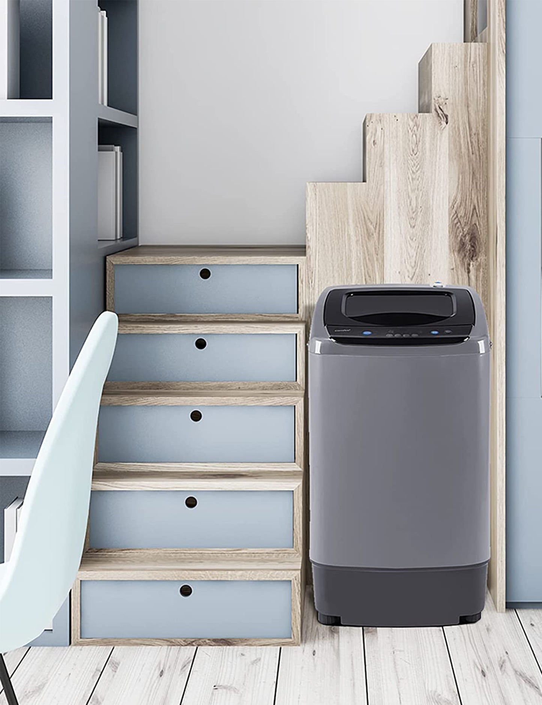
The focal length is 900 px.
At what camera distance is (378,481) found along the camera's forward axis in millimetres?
1813

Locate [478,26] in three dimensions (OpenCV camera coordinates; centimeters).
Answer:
(67, -106, 293)

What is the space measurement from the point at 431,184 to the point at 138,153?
42.6 inches

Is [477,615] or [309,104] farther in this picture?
[309,104]

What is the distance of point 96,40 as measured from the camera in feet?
8.56

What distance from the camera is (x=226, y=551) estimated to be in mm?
2430

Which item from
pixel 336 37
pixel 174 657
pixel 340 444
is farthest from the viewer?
pixel 336 37

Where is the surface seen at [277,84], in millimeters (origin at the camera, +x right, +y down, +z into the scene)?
(23, -926, 3127)

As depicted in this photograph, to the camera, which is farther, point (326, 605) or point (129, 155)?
point (129, 155)

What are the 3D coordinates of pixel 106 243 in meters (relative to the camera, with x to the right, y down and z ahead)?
(-0.51, -0.33, 2.78)

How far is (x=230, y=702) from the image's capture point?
2094 millimetres

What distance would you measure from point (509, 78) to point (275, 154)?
2.98ft

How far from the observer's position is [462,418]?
1.79 m

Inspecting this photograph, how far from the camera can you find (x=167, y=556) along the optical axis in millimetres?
2418

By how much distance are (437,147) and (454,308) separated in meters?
0.91

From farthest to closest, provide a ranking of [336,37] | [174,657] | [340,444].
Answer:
[336,37], [174,657], [340,444]

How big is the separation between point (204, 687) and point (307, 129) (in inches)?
73.7

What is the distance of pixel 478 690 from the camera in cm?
214

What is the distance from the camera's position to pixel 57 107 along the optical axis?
2270 millimetres

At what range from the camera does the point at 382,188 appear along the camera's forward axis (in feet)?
8.75

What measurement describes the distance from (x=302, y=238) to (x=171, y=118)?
62cm

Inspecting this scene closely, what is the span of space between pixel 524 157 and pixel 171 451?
4.19 feet
